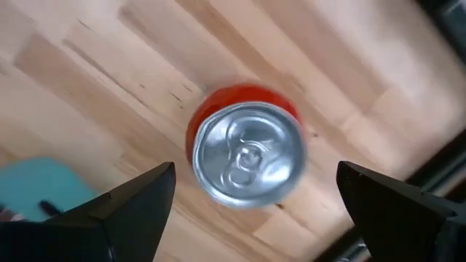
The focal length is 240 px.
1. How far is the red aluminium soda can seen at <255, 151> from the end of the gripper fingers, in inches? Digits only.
0.4
